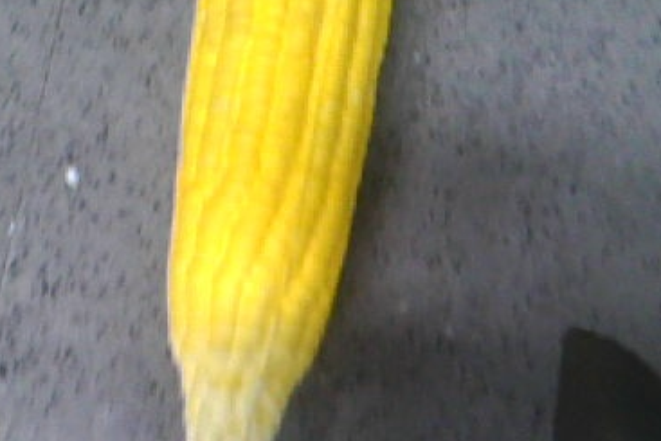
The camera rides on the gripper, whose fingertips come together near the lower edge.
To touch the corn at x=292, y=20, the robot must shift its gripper 3 mm right, 34 mm up and 117 mm forward.
